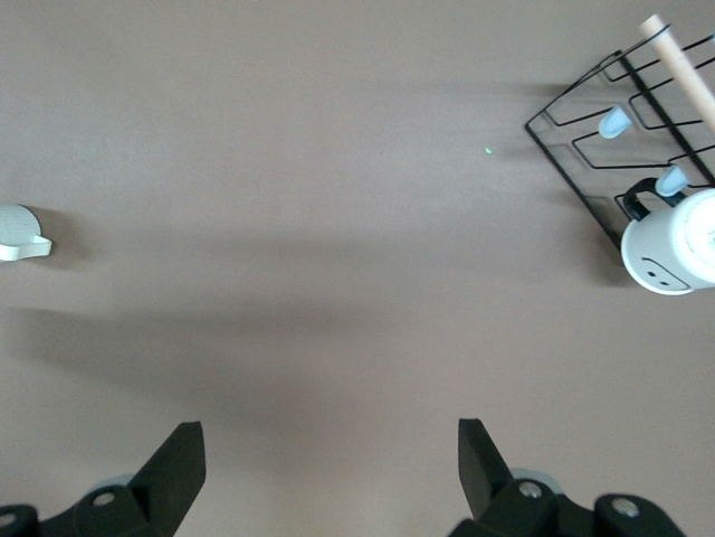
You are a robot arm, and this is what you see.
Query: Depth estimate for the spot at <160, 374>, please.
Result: Looks like 61.1 centimeters.
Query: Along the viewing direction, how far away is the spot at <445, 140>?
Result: The depth is 53.2 centimeters.
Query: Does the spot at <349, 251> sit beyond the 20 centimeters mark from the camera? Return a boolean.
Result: True
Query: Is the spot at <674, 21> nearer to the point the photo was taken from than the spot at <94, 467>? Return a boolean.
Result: True
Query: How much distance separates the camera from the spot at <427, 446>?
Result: It's 59.8 centimeters away.
